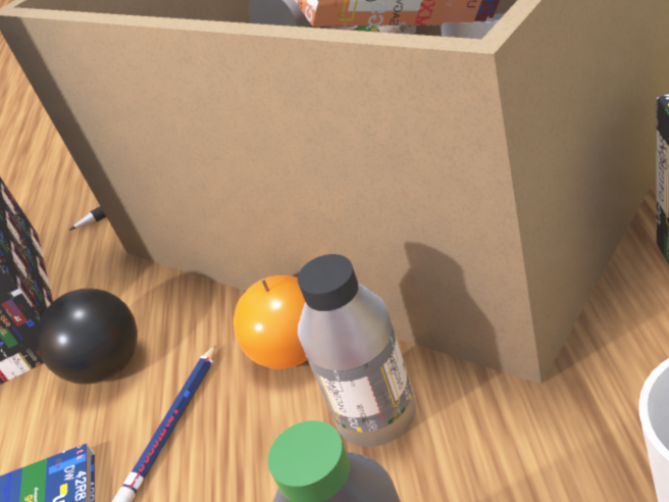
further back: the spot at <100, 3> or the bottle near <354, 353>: the spot at <100, 3>
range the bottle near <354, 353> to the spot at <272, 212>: 134 millimeters
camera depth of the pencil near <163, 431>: 507 millimeters
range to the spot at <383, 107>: 389 millimeters
